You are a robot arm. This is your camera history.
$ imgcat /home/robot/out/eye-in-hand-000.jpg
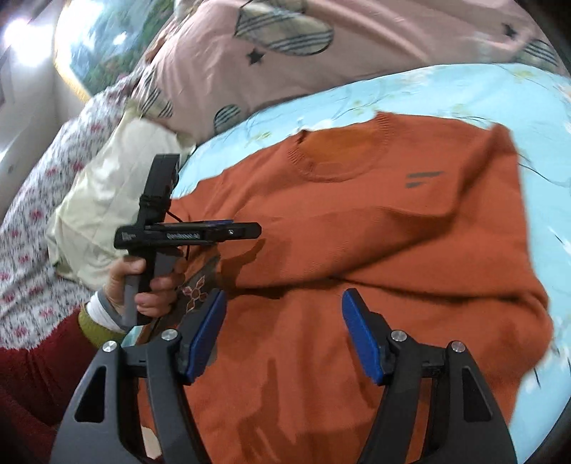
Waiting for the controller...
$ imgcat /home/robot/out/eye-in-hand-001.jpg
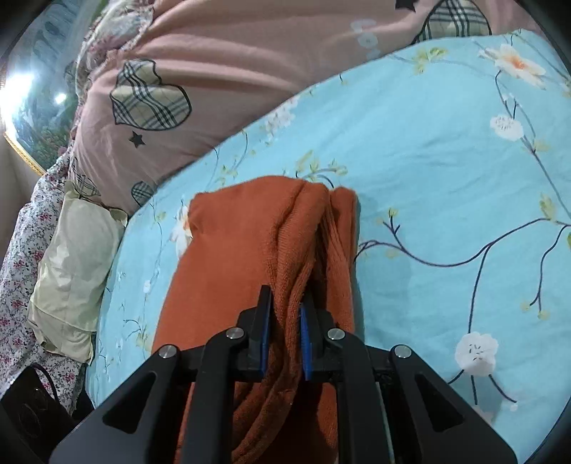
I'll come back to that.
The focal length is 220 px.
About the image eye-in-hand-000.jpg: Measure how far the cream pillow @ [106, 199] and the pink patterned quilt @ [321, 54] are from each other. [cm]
64.4

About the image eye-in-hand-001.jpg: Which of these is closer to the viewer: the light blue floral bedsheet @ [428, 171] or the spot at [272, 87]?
light blue floral bedsheet @ [428, 171]

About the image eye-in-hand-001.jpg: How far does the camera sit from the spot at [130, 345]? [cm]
32.1

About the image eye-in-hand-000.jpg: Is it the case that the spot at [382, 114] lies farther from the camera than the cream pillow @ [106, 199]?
No.

